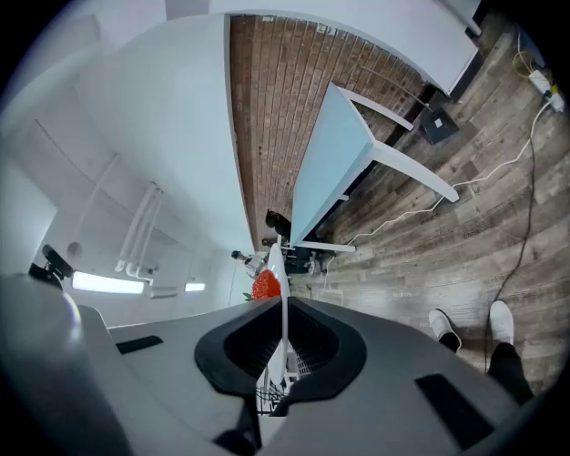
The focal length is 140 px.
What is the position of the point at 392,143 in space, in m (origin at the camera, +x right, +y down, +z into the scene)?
(0.893, -0.702, 0.853)

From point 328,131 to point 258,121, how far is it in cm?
64.9

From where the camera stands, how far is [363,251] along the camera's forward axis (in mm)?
1237

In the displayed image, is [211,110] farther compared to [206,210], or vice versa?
[206,210]

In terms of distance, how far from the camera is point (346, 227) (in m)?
1.621

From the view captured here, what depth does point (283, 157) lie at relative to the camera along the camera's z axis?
1.257 metres

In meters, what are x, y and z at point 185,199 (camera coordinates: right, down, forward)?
(-1.587, -0.449, 1.887)

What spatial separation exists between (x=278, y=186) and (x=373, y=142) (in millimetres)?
1415

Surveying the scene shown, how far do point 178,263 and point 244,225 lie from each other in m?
2.048

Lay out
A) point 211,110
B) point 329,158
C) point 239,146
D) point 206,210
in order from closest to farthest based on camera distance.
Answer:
1. point 329,158
2. point 211,110
3. point 239,146
4. point 206,210

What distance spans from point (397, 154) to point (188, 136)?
57.40 inches

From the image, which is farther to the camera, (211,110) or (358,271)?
(358,271)

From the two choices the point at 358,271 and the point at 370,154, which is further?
the point at 358,271

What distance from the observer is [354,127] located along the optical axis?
369 millimetres

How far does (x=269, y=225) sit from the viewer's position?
1672 millimetres

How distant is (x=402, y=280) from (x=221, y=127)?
174.2 cm

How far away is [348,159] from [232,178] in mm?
1328

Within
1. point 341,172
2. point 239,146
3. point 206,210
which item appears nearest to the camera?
point 341,172

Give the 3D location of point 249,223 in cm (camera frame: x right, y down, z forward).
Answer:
(-69.4, -8.8, 259.6)

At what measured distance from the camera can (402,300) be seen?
68.5 cm

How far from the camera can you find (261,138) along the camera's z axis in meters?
1.090

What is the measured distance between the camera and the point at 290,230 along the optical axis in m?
1.831

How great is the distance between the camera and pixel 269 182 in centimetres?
162.0
